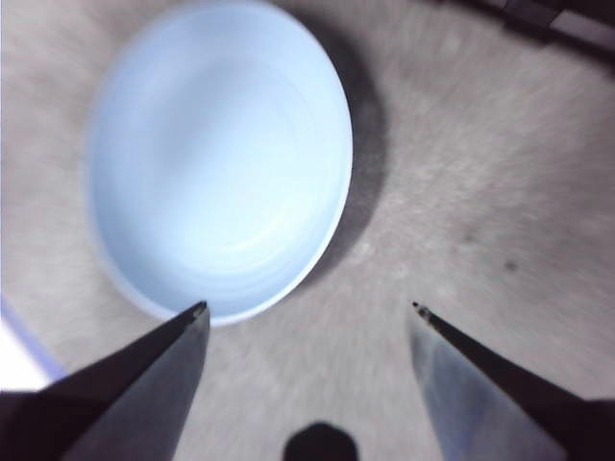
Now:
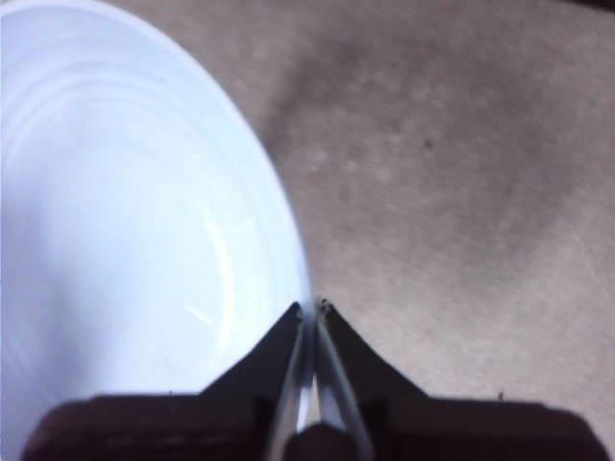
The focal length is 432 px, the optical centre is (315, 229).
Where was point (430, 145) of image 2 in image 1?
[512, 265]
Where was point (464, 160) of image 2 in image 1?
[556, 295]
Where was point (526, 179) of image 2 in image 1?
out of view
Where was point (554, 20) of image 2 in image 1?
out of view
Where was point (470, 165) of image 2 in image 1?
[563, 303]
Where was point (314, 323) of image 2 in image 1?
on the gripper
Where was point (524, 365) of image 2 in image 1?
out of view
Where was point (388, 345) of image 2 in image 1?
out of view
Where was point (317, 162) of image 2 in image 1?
[358, 254]
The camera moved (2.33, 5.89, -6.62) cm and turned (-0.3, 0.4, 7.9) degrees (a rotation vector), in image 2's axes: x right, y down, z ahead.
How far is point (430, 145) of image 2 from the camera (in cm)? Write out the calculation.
Same point in image 1: (512, 265)
Lens distortion: small
With the camera's turn undone = (512, 265) rotated by (0.3, -0.4, -7.9) degrees = (511, 236)
Parallax in y = 236 − 145 = 91 px
Pixels from centre = 236 − 229 = 7 px
Depth = (focal length × move down − pixels from centre × move ahead) ÷ parallax = (432 × 5.89 − 7 × (-6.62)) ÷ 91 = (2544.48 − (-46.34)) ÷ 91 = 2590.82 ÷ 91 = 28.5 cm
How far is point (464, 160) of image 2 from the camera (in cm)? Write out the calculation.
Same point in image 1: (556, 295)
Lens distortion: small
With the camera's turn undone = (556, 295) rotated by (0.3, -0.4, -7.9) degrees = (559, 259)
Parallax in y = 259 − 160 = 99 px
Pixels from centre = 259 − 229 = 30 px
Depth = (focal length × move down − pixels from centre × move ahead) ÷ parallax = (432 × 5.89 − 30 × (-6.62)) ÷ 99 = (2544.48 − (-198.6)) ÷ 99 = 2743.08 ÷ 99 = 27.7 cm
